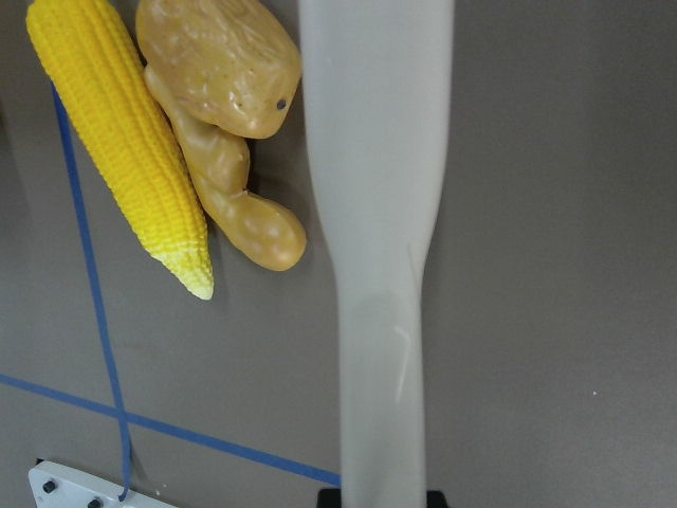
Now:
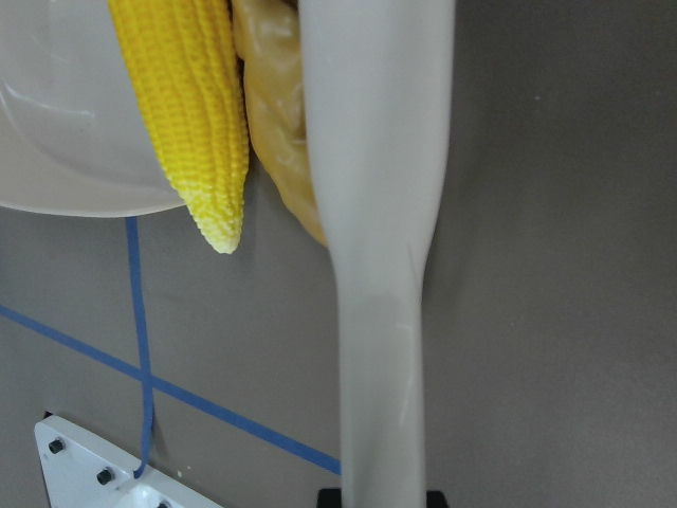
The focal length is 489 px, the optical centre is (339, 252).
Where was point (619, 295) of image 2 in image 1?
[435, 308]
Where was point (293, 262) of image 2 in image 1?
[223, 308]
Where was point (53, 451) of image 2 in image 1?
[47, 491]
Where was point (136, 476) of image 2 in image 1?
[121, 500]
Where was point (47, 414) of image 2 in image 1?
[38, 461]
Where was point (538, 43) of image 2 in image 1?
hidden
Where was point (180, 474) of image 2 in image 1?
[158, 493]
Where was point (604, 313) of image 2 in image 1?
[429, 321]
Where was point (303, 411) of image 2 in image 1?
[247, 422]
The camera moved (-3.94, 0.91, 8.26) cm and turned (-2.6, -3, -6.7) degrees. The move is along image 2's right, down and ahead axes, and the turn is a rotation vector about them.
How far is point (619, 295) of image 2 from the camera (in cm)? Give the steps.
Match in image 1: (435, 308)
Lens distortion: small
Without the rotation = (435, 308) rotated by (2.6, 3, 6.7) degrees = (455, 299)
Disparity in x = 455 − 619 = -164 px
Pixels from centre = 455 − 339 = 116 px
Depth = (focal length × move right − pixels from centre × move ahead) / disparity = (489 × (-3.94) − 116 × 8.26) / (-164) = (-1926.66 − 958.16) / (-164) = -2884.82 / (-164) = 17.6 cm
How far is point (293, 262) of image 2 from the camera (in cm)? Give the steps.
Match in image 1: (223, 308)
Lens distortion: small
Without the rotation = (223, 308) rotated by (2.6, 3, 6.7) degrees = (246, 273)
Disparity in x = 246 − 293 = -47 px
Pixels from centre = 246 − 339 = -93 px
Depth = (focal length × move right − pixels from centre × move ahead) / disparity = (489 × (-3.94) − (-93) × 8.26) / (-47) = (-1926.66 − (-768.18)) / (-47) = -1158.48 / (-47) = 24.6 cm
